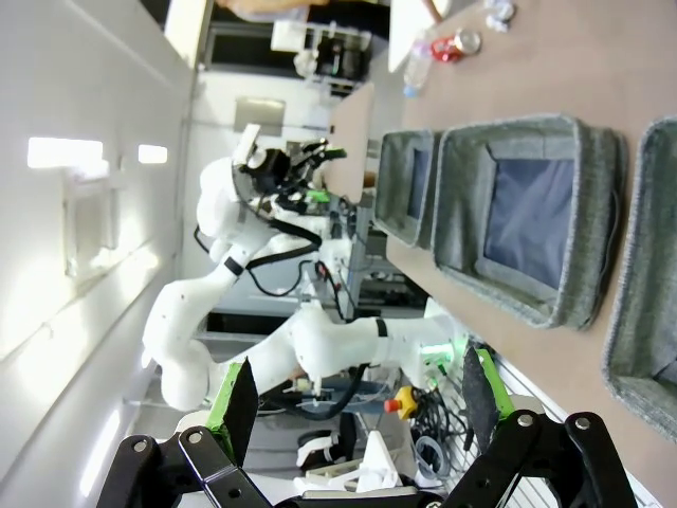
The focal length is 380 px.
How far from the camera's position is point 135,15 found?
9.327ft

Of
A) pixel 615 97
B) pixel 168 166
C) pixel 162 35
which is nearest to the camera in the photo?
pixel 615 97

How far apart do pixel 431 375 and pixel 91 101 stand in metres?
3.026

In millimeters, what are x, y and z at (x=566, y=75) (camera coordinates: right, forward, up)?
(294, 393, 241)

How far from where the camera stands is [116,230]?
3125 mm

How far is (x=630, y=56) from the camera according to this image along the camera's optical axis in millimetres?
282

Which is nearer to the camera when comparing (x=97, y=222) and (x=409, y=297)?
(x=409, y=297)

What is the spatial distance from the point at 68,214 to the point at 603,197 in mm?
2938

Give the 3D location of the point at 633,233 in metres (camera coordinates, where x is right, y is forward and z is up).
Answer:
(0.226, 0.233, 0.023)

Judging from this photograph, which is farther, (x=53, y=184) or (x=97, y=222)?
(x=97, y=222)

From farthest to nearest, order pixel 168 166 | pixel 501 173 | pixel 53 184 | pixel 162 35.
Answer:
pixel 168 166 → pixel 162 35 → pixel 53 184 → pixel 501 173

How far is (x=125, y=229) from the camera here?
3.431m

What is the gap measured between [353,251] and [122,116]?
106.35 inches

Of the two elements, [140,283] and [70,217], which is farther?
[140,283]

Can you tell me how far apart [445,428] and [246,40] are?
611.8 centimetres

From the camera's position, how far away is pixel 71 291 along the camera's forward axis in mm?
2351

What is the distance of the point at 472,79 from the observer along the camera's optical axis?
62.9 centimetres

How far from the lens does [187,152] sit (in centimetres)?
576.0

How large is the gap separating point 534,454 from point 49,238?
2.751 metres

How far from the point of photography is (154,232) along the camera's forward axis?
4415 millimetres

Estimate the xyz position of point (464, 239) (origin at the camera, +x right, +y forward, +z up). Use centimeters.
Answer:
(20.2, 58.9, 3.7)

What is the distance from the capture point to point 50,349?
1.999m

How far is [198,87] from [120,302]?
3.793m
